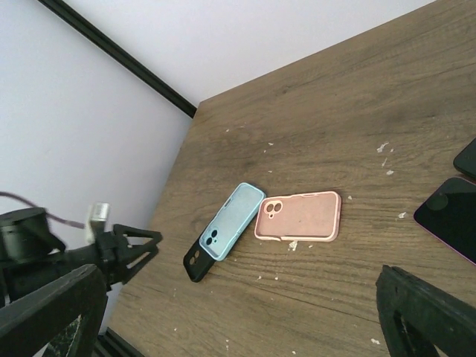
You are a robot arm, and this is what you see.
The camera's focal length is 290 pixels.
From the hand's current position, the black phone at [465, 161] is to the right.
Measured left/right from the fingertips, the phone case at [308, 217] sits 0.107 m right.
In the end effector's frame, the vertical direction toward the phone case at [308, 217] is down.
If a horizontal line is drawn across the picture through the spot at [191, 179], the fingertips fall below it.
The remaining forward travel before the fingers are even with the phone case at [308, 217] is 0.317 m.
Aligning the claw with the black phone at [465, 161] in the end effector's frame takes 0.262 m right and 0.053 m down.
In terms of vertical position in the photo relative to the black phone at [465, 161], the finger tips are further down.
